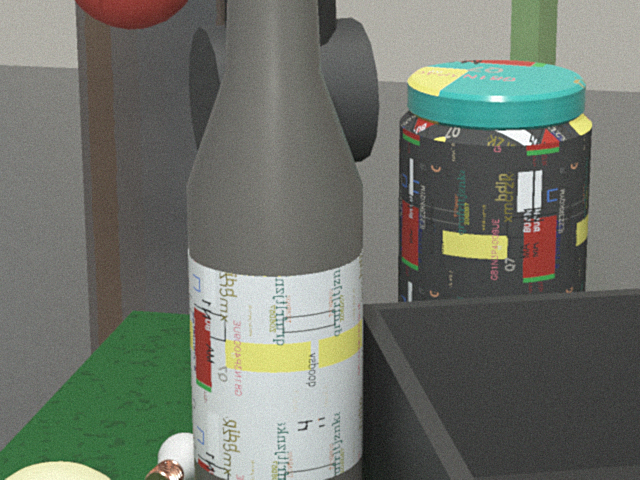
Prompt: Which one's further back, the surface at (178, 177) or the surface at (502, 410)?
Response: The surface at (178, 177)

Prompt: Which one's further back, the surface at (393, 92) or the jar at (493, 181)?
Response: The surface at (393, 92)

Prompt: Which one's further back, the surface at (539, 245) or the surface at (286, 433)?
Response: The surface at (539, 245)

Prompt: Which one's further back, the surface at (471, 423) or the surface at (227, 206)?
Response: The surface at (471, 423)

